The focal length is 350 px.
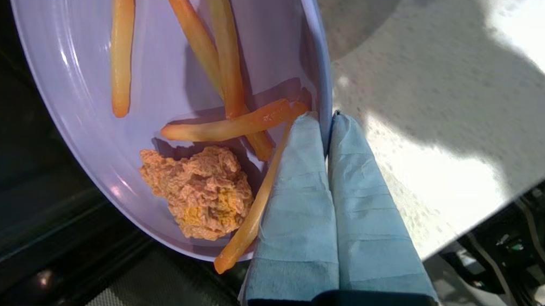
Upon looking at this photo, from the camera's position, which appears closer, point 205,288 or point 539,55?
point 539,55

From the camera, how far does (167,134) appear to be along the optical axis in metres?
0.197

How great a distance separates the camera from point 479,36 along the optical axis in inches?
7.68

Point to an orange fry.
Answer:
(252, 212)

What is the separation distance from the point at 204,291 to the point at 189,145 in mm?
177

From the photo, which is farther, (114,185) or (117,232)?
(117,232)

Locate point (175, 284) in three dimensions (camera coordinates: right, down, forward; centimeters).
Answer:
(-8.5, 11.5, 31.0)

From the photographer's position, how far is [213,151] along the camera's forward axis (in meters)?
0.184

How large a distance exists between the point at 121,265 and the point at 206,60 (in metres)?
0.208

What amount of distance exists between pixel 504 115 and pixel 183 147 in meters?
0.195

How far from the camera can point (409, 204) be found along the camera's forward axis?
10.27 inches

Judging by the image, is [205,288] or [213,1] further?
[205,288]

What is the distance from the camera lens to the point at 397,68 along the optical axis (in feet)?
0.742

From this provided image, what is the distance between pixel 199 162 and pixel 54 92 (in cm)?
10.3

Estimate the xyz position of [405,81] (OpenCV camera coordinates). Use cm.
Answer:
(8.9, -4.8, 22.7)

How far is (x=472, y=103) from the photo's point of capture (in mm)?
212

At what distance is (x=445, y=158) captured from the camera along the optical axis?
0.233 meters

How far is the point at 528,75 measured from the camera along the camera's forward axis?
0.191 metres
